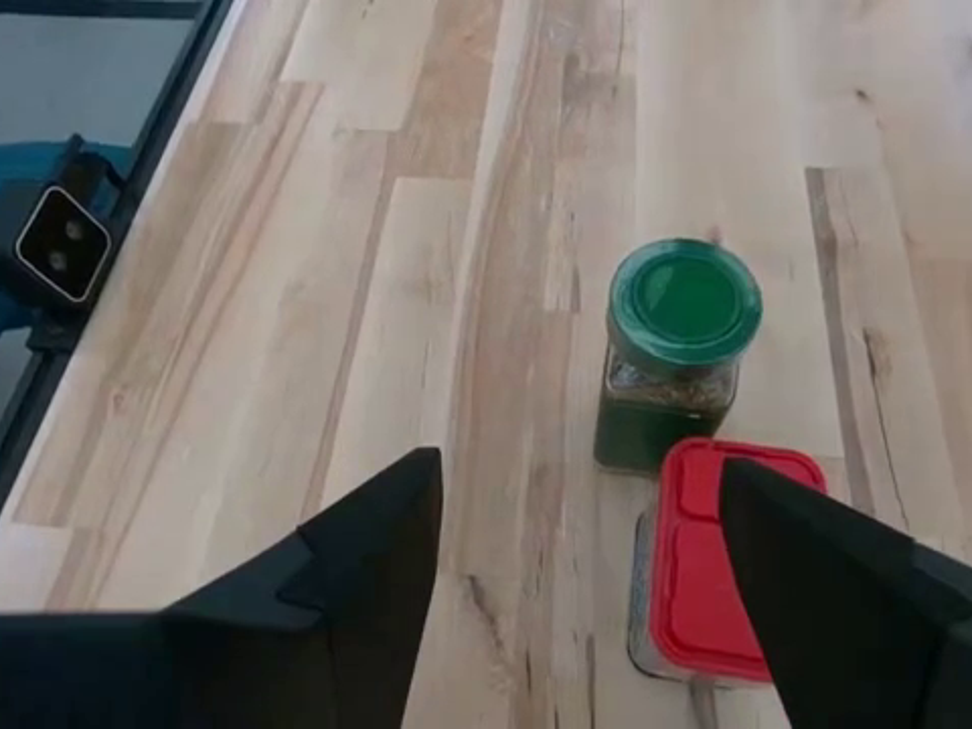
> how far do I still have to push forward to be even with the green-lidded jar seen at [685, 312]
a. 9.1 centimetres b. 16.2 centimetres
a
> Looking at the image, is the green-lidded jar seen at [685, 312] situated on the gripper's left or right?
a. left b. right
b
